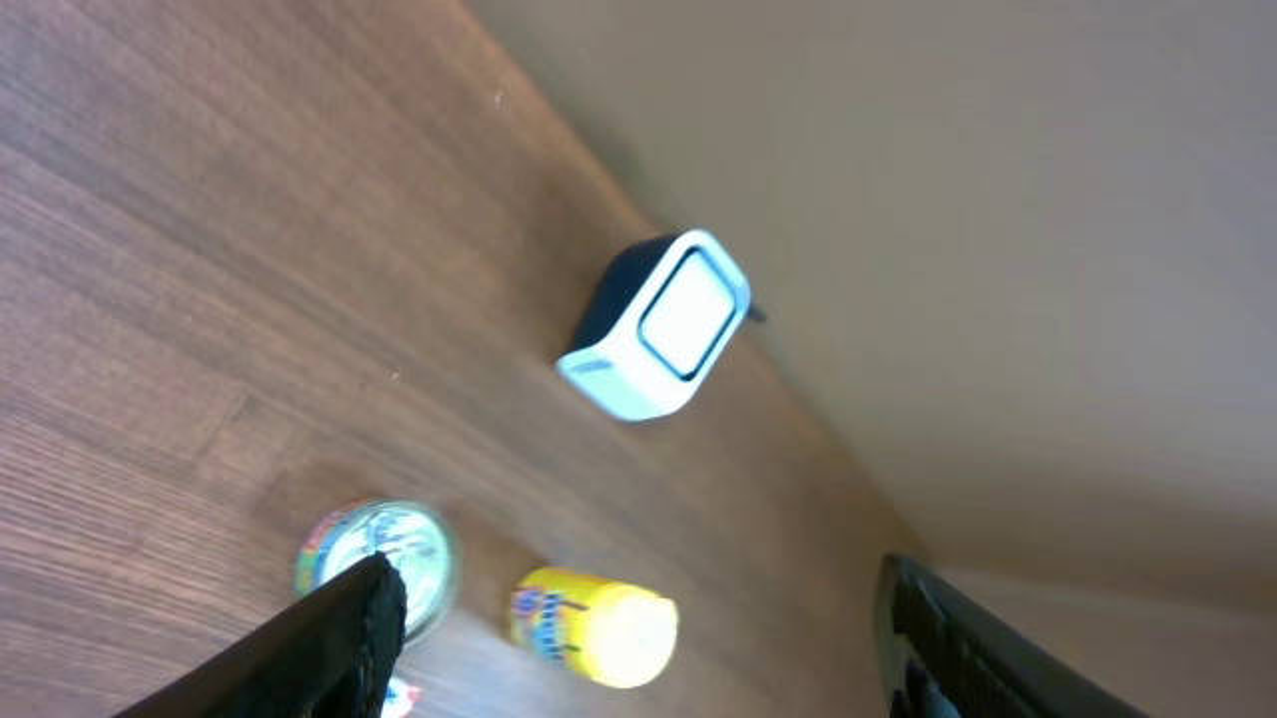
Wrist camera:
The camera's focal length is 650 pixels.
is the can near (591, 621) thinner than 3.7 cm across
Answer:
Nope
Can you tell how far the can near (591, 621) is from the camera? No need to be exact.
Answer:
36 cm
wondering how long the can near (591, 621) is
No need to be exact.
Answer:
11 cm
